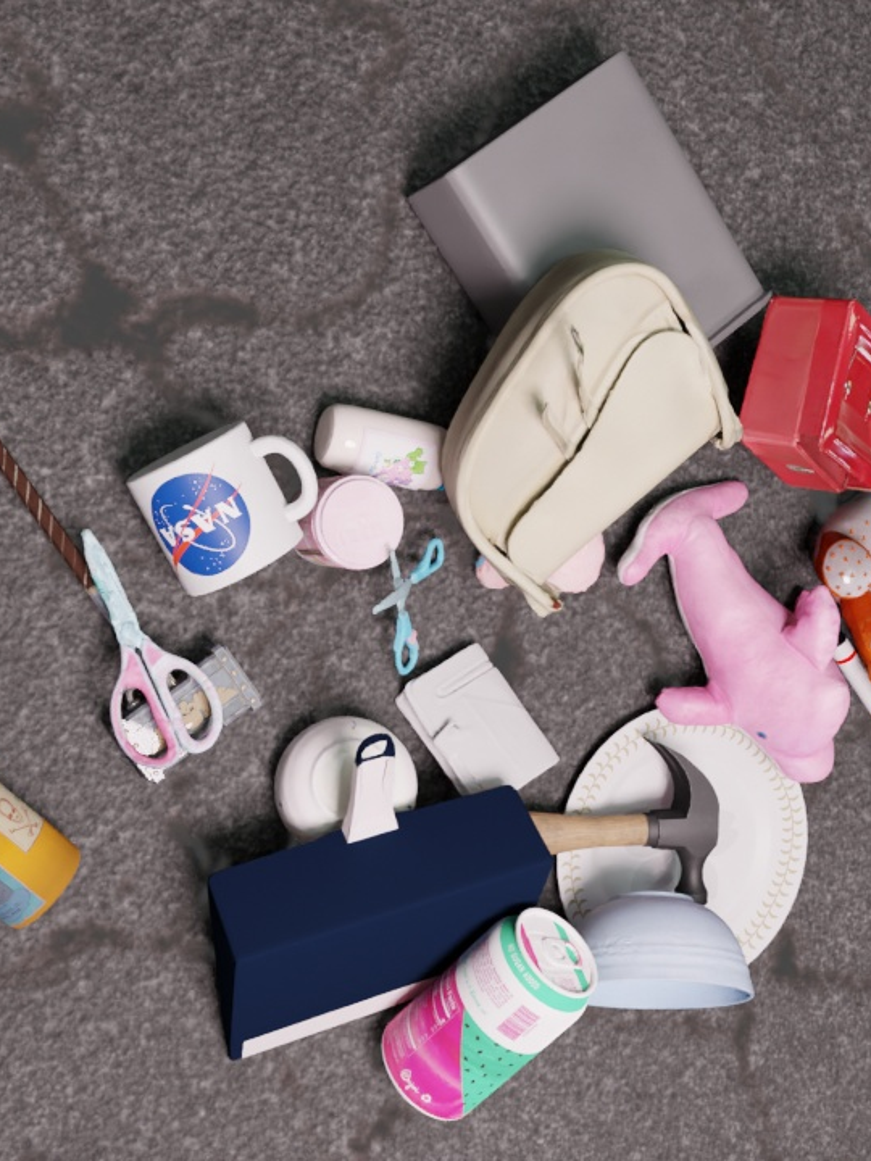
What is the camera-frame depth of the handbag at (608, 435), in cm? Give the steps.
Edges: (460, 525), (690, 312)
Real size across the view ≈ 21.8 cm
Size in the image = √((690 - 460)² + (525 - 312)²) = 313 px
Focal length ≈ 1480 px
Depth = focal length × real size / size in the image = 1480 × 21.8 / 313 = 103.1 cm
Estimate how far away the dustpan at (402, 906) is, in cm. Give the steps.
Edges: (216, 971), (552, 853)
Real size across the view ≈ 25.2 cm
Size in the image = √((552 - 216)² + (971 - 853)²) = 356 px
Depth = focal length × real size / size in the image = 1480 × 25.2 / 356 = 104.8 cm
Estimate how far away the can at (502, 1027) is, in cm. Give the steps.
Edges: (398, 1092), (580, 934)
Real size across the view ≈ 17.7 cm
Size in the image = √((580 - 398)² + (1092 - 934)²) = 241 px
Depth = focal length × real size / size in the image = 1480 × 17.7 / 241 = 108.7 cm
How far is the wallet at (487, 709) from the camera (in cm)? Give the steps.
Edges: (436, 664), (521, 788)
Real size across the view ≈ 11.3 cm
Size in the image = √((521 - 436)² + (788 - 664)²) = 150 px
Depth = focal length × real size / size in the image = 1480 × 11.3 / 150 = 111.5 cm
